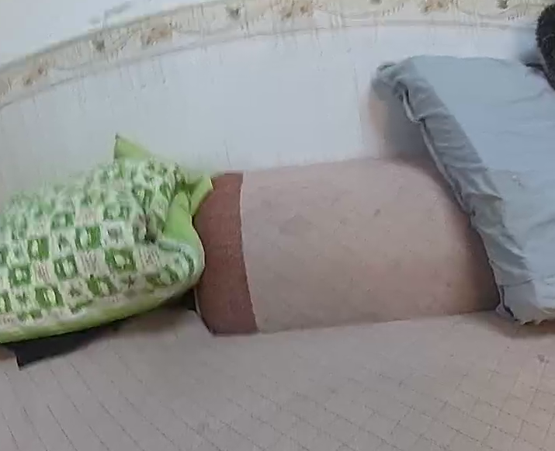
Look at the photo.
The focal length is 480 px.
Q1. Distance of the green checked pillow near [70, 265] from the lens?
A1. The camera is 66.8 cm from the green checked pillow near [70, 265].

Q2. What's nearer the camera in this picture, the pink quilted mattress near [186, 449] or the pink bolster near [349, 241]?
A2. The pink quilted mattress, by the look of it.

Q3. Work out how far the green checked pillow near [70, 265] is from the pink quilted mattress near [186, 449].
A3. Around 33.4 cm.

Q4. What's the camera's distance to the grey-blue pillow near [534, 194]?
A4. Somewhere near 68.5 cm.

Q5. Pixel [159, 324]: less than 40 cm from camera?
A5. No

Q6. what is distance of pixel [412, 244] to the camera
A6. Roughly 78.3 cm from the viewpoint.

